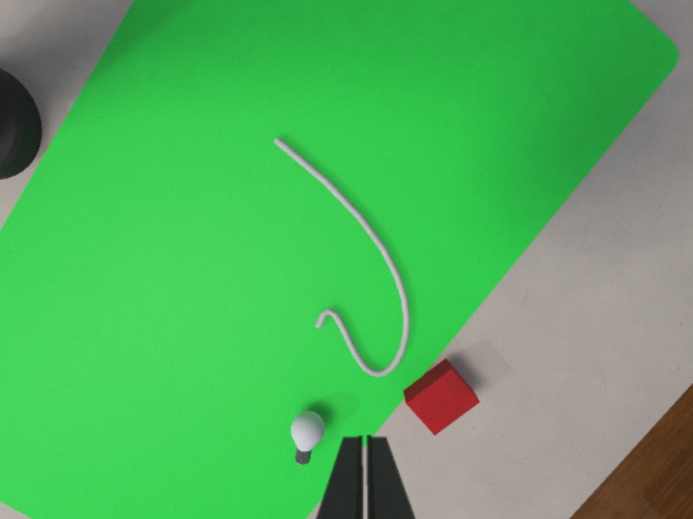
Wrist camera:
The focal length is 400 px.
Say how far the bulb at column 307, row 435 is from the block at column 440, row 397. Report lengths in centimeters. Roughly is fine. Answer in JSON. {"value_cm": 12}
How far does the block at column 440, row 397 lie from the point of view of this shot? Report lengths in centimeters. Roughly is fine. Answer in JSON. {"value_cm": 34}
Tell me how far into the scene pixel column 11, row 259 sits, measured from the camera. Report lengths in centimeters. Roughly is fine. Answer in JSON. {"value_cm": 35}
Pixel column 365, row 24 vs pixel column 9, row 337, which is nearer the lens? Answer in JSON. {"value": "pixel column 365, row 24"}
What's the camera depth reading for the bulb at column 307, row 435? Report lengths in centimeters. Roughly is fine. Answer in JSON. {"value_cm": 34}
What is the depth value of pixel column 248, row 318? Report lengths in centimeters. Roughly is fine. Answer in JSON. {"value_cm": 35}
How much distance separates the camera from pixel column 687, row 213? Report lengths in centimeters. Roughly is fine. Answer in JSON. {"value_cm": 33}
